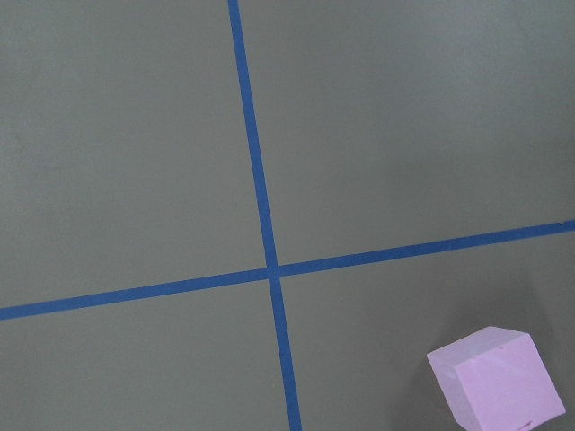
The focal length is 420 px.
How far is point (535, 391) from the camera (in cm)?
29.0
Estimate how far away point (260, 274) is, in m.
0.37
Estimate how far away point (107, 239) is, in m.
0.37
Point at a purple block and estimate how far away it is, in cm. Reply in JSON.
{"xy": [498, 388], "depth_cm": 29.0}
